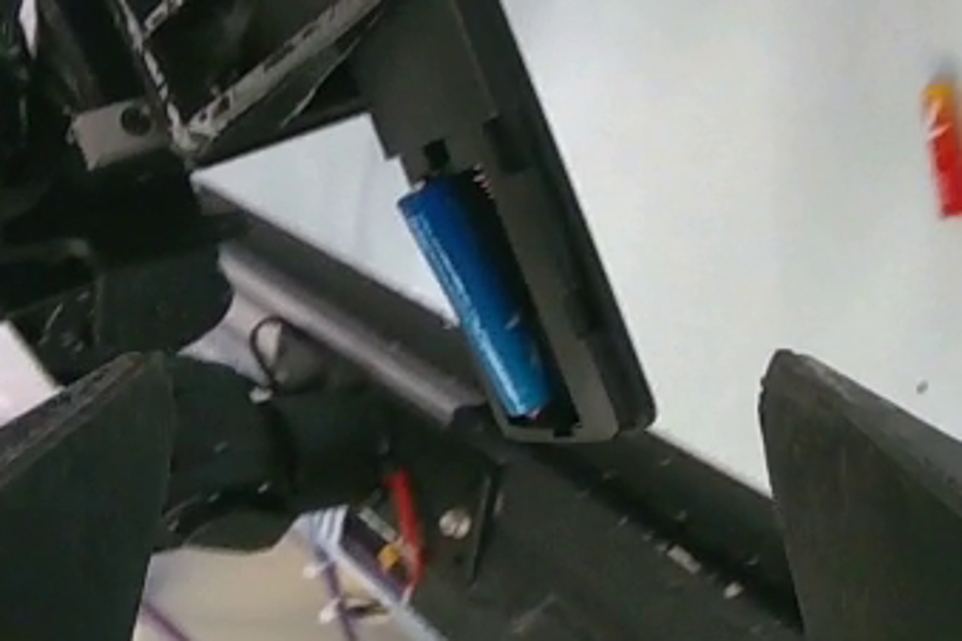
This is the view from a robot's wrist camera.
A gripper closing on the blue battery at 446,208 needs an opening of about 1.2 cm.
Based on the photo, the length of the blue battery at 446,208 is estimated at 4.3 cm.
Measured from the camera, the closer of the red-orange battery at 946,123 and the blue battery at 446,208 is the blue battery.
